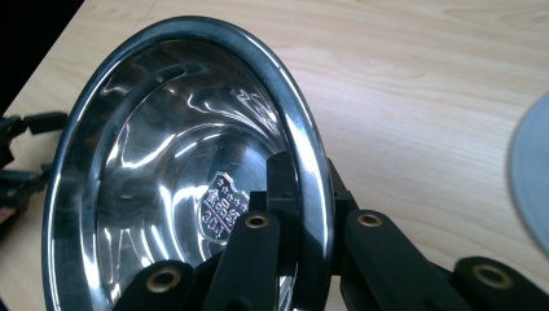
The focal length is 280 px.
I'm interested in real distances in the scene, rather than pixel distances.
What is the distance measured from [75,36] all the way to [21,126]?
6.57 inches

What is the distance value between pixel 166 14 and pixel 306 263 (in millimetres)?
367

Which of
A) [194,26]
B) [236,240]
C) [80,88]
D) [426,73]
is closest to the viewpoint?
[236,240]

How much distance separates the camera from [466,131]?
0.627ft

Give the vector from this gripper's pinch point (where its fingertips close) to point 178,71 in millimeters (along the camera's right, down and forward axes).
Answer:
(-58, -52, 33)

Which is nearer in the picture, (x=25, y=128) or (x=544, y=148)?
(x=544, y=148)

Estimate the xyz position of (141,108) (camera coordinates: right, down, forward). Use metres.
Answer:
(-0.079, -0.029, 0.168)

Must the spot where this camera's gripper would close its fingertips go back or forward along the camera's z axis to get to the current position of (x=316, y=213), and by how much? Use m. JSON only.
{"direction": "back", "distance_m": 0.038}

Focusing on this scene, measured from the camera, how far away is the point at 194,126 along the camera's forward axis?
0.17 meters

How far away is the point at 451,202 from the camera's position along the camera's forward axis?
18.0 cm

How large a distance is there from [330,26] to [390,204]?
0.17 m

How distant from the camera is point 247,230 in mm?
70

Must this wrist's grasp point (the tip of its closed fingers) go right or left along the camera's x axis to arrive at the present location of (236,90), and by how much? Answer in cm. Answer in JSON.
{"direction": "left", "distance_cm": 2.7}

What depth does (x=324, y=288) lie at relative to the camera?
72 mm

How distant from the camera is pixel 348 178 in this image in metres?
0.21

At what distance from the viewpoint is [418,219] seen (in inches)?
7.19

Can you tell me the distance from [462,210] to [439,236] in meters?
0.02

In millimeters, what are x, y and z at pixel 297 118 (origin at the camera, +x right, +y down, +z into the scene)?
(7, -11, 79)

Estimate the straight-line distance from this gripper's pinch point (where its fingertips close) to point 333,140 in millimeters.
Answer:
116

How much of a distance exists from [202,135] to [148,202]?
0.06 metres

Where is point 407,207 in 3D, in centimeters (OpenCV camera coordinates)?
(8.9, 3.5, 18.7)

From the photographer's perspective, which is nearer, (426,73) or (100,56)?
(426,73)

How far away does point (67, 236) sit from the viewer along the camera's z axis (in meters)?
0.16

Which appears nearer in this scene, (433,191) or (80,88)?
(433,191)

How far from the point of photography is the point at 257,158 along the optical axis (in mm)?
149

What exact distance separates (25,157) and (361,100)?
0.40 meters

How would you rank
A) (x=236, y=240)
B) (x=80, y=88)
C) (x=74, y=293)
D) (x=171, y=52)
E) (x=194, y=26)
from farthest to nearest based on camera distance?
(x=80, y=88)
(x=74, y=293)
(x=171, y=52)
(x=194, y=26)
(x=236, y=240)
